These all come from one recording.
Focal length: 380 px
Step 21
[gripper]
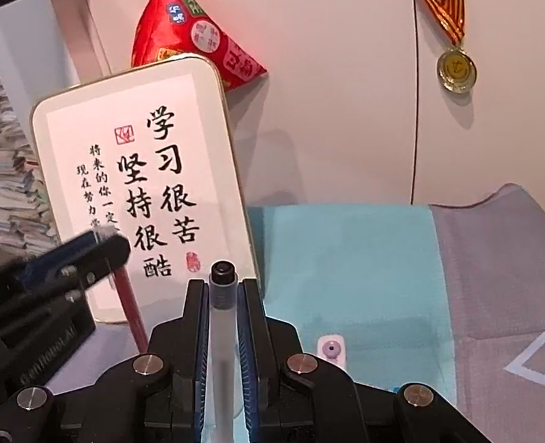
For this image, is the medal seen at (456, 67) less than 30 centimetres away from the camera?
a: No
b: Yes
a: No
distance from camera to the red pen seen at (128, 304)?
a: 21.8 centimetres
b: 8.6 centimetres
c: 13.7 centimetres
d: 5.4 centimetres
a: 21.8 centimetres
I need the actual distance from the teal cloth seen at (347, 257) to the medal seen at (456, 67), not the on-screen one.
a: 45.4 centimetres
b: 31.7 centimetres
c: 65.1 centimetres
b: 31.7 centimetres
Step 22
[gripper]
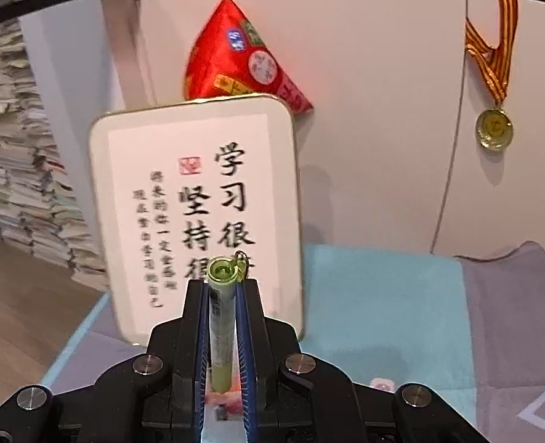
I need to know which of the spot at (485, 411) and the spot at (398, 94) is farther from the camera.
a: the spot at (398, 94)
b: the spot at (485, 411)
a: the spot at (398, 94)
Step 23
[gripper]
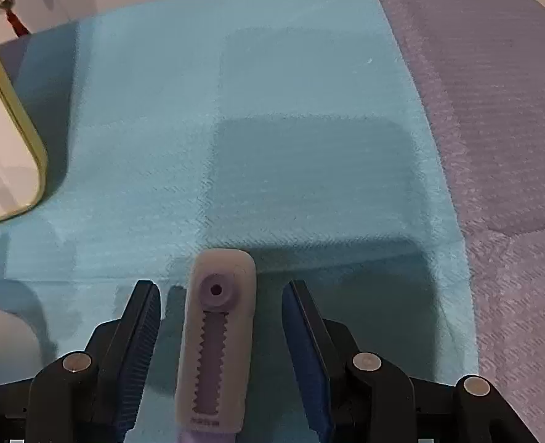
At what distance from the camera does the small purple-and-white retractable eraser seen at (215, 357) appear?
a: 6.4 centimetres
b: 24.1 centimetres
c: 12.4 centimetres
c: 12.4 centimetres
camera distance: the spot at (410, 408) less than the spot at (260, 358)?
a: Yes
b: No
a: Yes
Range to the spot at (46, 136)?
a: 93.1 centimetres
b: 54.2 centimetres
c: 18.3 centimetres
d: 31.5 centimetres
c: 18.3 centimetres
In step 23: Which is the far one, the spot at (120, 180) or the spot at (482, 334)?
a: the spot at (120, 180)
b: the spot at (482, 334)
a: the spot at (120, 180)
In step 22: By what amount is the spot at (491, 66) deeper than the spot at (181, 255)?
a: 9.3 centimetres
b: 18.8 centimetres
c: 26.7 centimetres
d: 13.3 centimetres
a: 9.3 centimetres
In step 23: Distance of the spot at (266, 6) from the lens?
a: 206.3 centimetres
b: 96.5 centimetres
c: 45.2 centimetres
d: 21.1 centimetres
d: 21.1 centimetres
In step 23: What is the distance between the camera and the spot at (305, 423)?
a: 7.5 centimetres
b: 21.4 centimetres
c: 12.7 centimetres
c: 12.7 centimetres
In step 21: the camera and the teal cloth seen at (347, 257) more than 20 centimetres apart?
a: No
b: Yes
b: Yes
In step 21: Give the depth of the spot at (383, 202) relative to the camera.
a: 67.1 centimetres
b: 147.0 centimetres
a: 67.1 centimetres
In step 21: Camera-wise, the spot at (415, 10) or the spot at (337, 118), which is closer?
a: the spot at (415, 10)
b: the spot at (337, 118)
a: the spot at (415, 10)
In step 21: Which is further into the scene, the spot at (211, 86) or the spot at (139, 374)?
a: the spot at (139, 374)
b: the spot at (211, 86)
b: the spot at (211, 86)
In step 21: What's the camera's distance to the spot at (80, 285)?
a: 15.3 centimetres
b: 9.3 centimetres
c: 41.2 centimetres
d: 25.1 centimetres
a: 15.3 centimetres
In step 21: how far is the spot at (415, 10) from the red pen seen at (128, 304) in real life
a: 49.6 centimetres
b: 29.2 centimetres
a: 49.6 centimetres
